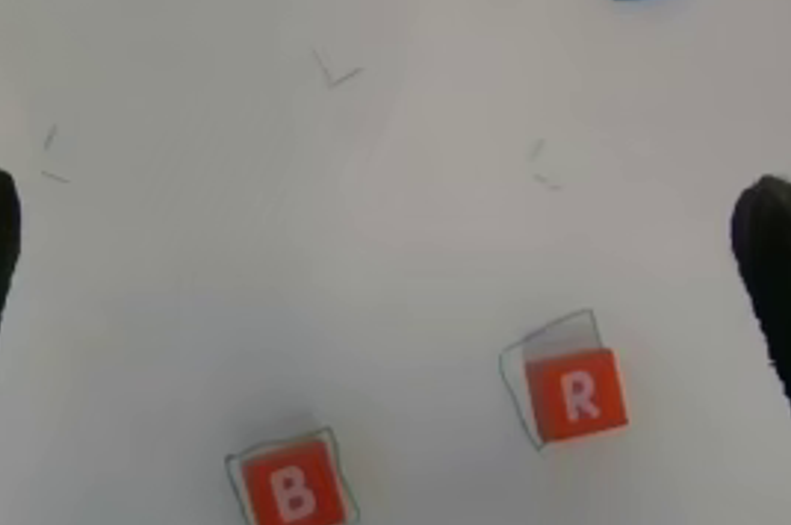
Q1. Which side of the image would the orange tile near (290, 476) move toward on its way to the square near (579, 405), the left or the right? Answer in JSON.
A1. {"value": "right"}

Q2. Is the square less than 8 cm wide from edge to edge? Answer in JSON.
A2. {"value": true}

